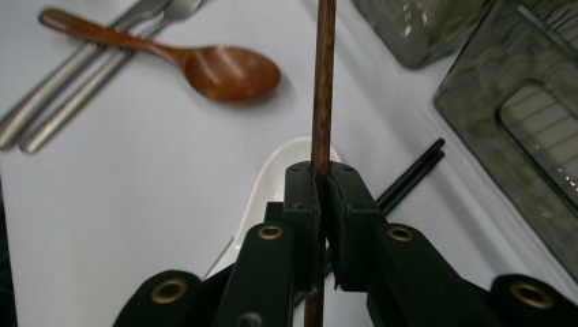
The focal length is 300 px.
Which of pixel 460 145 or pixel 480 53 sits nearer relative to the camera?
pixel 480 53

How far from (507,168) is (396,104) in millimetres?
68

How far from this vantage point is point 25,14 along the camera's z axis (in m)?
0.236

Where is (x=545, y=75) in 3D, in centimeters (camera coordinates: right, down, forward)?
(9.5, -3.3, 10.9)

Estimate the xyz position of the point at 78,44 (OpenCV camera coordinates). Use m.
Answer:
(-0.156, -0.089, 0.218)

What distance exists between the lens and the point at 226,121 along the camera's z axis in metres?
0.186

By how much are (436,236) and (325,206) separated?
0.301 feet

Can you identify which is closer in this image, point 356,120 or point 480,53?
point 480,53

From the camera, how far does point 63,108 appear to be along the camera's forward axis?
196 millimetres

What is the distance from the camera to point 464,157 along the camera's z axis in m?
0.165

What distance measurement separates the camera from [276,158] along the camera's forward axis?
15.8cm

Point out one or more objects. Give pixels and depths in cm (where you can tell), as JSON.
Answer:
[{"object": "brown chopstick", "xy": [325, 82], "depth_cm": 9.7}, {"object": "black chopstick", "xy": [409, 179], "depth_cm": 16.2}, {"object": "white spoon", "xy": [286, 164]}]

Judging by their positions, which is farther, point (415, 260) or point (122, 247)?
point (122, 247)

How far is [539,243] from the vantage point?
0.147 metres

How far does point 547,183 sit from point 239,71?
164mm

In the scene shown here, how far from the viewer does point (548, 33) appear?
0.102m

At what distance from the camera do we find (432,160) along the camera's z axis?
165 millimetres

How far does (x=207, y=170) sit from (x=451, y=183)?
0.137 metres
